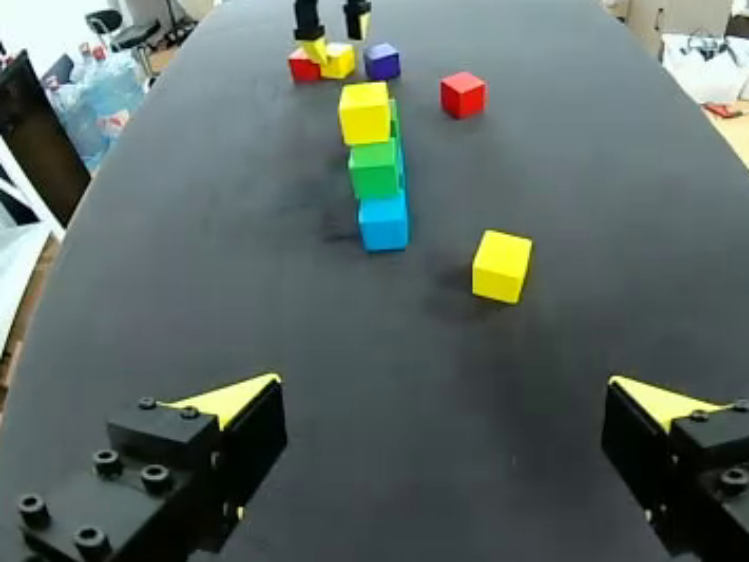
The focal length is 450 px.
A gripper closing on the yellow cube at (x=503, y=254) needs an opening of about 3.4 centimetres.
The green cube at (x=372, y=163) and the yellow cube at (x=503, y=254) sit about 10.3 centimetres from each other.
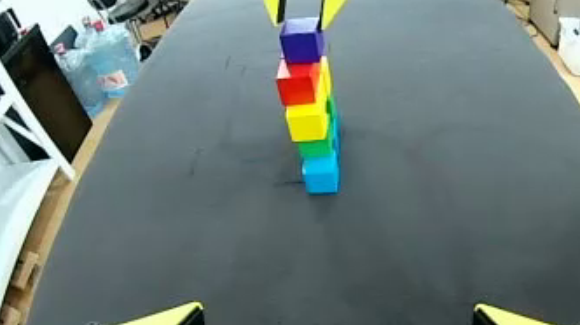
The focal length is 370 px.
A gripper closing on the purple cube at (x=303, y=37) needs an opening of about 3.7 centimetres.
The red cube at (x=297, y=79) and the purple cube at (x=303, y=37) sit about 3.6 centimetres from each other.
